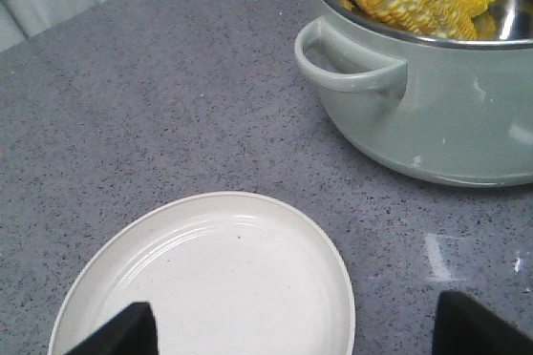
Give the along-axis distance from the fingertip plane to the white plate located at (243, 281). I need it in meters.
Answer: Around 0.187 meters forward.
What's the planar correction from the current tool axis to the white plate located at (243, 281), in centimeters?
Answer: Move the gripper 3.3 centimeters left and 9.6 centimeters down.
